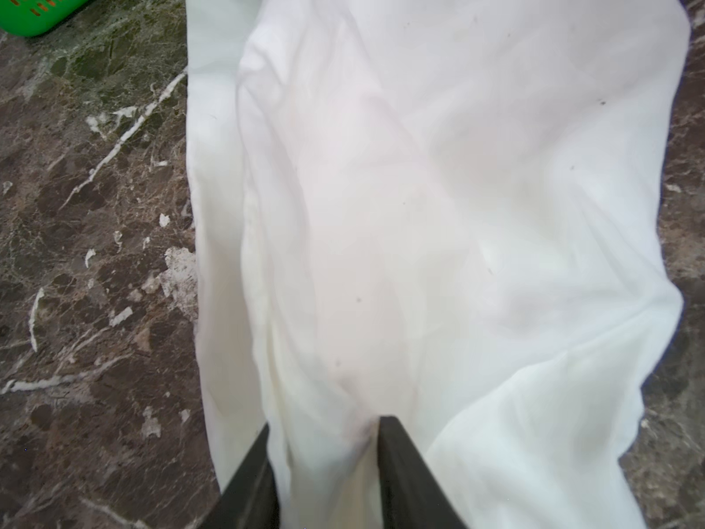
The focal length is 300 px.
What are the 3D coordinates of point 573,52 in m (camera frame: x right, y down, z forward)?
(0.121, -0.110, 0.171)

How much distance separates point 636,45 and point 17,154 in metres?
0.425

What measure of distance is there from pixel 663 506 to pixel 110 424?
0.305m

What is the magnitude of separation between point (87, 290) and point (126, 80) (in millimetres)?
155

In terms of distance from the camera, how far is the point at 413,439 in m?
0.143

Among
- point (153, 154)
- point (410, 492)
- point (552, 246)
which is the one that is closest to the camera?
point (410, 492)

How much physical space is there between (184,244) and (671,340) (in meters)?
0.282

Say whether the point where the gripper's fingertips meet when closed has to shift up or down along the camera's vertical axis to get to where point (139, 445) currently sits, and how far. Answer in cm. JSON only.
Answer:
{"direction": "down", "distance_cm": 5.5}

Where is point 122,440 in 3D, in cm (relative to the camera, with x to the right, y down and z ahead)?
(-14.4, 10.3, 17.7)

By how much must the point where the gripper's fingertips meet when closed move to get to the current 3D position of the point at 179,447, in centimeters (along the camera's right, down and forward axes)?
(-9.9, 5.4, 7.9)

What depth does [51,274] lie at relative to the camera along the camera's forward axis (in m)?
0.199

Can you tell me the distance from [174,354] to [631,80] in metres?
0.303

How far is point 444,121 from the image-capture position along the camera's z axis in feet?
0.541

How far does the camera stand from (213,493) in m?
0.168

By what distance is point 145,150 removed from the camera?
20.9 centimetres

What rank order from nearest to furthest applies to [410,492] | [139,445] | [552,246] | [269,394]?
1. [410,492]
2. [269,394]
3. [552,246]
4. [139,445]

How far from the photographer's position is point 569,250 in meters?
0.150

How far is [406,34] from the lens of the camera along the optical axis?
16.8 centimetres

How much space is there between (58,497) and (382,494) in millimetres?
226

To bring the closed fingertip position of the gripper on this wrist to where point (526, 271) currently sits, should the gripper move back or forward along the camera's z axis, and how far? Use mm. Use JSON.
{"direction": "forward", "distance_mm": 55}

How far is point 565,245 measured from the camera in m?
0.151

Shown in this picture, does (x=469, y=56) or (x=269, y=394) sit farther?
(x=469, y=56)

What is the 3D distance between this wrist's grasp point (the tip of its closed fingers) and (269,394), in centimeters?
2.5

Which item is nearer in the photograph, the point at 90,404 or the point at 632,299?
the point at 632,299

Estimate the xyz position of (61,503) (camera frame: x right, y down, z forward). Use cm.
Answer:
(-18.1, 13.9, 17.3)

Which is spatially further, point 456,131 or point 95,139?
point 95,139

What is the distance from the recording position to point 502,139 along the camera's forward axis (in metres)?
0.162
